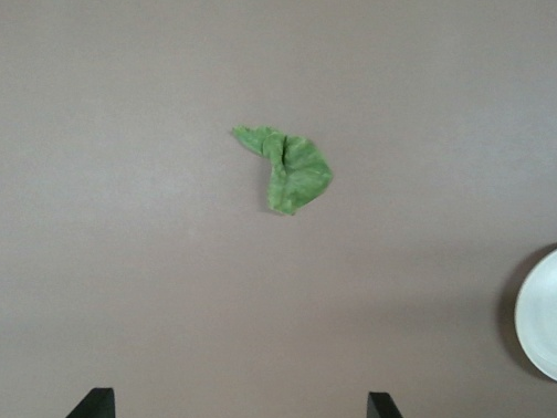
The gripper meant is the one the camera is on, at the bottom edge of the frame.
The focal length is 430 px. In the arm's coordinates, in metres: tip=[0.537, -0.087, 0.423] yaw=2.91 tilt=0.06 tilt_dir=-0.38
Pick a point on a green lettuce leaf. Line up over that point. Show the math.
Green lettuce leaf: pixel (301, 175)
Going straight down, the gripper lands at: (281, 271)
Offset right in the image ≈ 0.028 m
Offset up in the image ≈ 0.130 m
Image right, in the arm's axes = (cos(yaw), sin(yaw)) = (cos(2.91), sin(2.91)) = (-0.973, 0.230)
Image up, in the arm's axes = (-sin(yaw), cos(yaw)) = (-0.230, -0.973)
Move = offset right × image right + offset up × image up = 0.028 × (-0.973, 0.230) + 0.130 × (-0.230, -0.973) = (-0.057, -0.120) m
Target = tip + move = (0.537, -0.087) + (-0.057, -0.120) = (0.480, -0.207) m
Length of the move = √((-0.057)² + (-0.120)²) = 0.133 m
Lined up before the move (within 0.02 m)? 0.133 ≥ 0.02, so no
